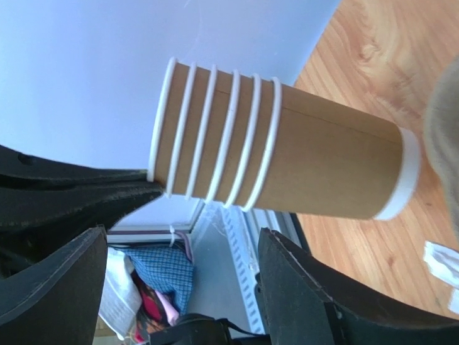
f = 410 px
Prompt: Do you know how wide the tan kraft cup at [261, 146] is? Roughly is fine.
Response: About 71 mm.

Prompt: Can u tell how long the tan kraft cup at [261, 146] is
Roughly is fine.
Response: 157 mm or so.

